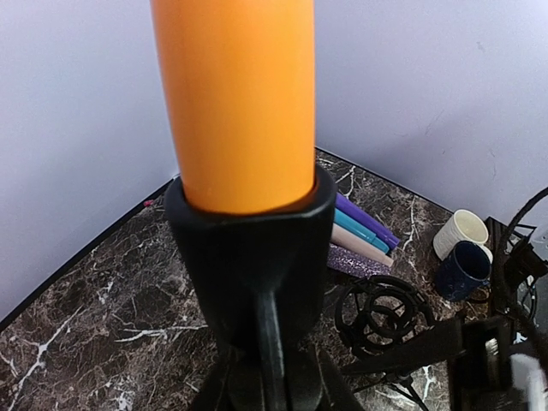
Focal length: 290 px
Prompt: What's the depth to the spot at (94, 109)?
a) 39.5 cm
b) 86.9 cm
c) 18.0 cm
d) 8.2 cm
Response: a

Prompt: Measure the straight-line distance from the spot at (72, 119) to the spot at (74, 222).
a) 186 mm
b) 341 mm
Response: a

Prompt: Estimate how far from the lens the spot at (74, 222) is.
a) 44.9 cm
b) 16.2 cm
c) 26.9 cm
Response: a

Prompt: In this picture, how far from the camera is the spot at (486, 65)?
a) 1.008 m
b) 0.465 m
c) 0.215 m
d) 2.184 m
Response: b

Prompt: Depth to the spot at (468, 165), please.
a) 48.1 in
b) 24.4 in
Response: b

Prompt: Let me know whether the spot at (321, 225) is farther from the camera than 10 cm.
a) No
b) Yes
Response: a

